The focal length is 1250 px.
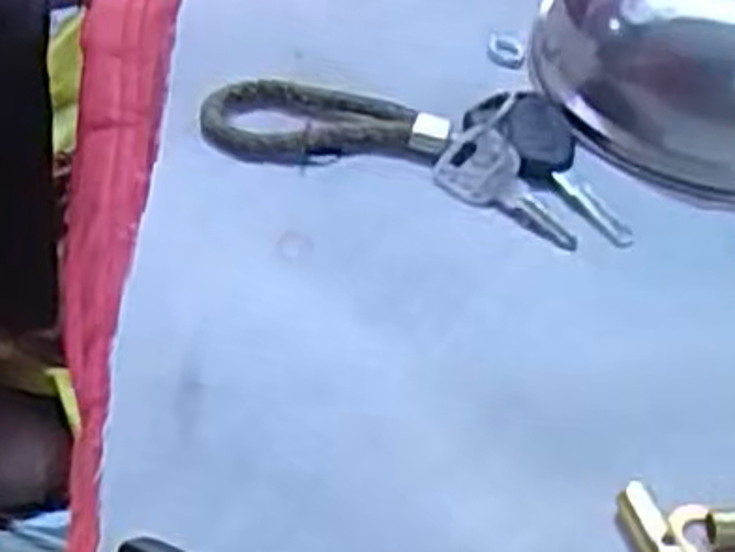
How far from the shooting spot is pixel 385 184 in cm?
39.3

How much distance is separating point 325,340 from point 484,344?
0.04 metres

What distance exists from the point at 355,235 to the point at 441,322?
41 millimetres

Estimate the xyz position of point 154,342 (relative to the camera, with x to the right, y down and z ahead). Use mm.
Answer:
(-57, 18, 338)

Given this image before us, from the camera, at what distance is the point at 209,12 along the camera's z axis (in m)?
0.45

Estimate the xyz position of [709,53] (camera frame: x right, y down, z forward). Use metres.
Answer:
(0.110, -0.071, 0.403)

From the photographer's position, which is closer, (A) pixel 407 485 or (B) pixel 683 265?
(A) pixel 407 485

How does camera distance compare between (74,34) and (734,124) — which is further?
(74,34)

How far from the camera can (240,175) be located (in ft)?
1.29

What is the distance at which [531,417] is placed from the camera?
32.8 centimetres

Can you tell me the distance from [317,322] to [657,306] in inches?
3.90

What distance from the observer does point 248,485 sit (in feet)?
1.03

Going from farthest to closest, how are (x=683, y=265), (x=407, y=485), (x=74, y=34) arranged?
(x=74, y=34) > (x=683, y=265) > (x=407, y=485)

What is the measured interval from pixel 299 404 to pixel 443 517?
0.05 metres

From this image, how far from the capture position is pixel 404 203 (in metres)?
0.39

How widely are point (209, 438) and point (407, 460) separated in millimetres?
51

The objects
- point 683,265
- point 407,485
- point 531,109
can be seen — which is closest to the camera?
point 407,485

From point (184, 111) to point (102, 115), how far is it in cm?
5.2

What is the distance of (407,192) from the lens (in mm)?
390

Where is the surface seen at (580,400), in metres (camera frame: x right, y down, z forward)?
(0.057, 0.034, 0.332)

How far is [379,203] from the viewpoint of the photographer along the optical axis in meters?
0.39

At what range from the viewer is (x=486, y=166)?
0.40 m
